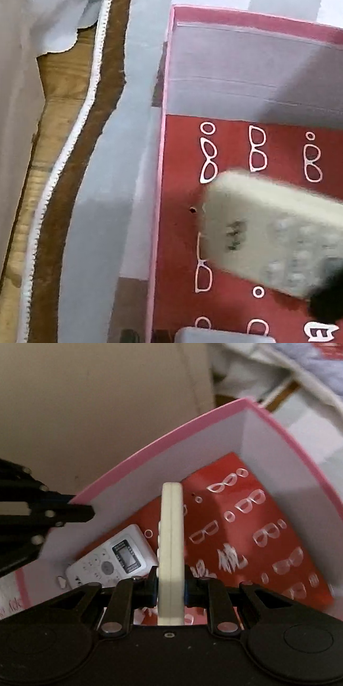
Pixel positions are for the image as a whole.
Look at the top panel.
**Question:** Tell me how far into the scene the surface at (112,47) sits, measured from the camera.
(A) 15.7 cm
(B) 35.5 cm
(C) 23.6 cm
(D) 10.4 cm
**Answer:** B

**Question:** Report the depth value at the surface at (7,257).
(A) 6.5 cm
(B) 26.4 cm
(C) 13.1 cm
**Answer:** B

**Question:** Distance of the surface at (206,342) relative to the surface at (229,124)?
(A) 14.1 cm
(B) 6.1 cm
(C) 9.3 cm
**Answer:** A

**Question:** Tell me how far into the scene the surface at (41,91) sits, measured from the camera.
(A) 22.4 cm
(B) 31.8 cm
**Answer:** B

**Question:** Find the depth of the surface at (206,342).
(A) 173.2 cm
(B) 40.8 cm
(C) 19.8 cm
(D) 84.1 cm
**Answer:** C

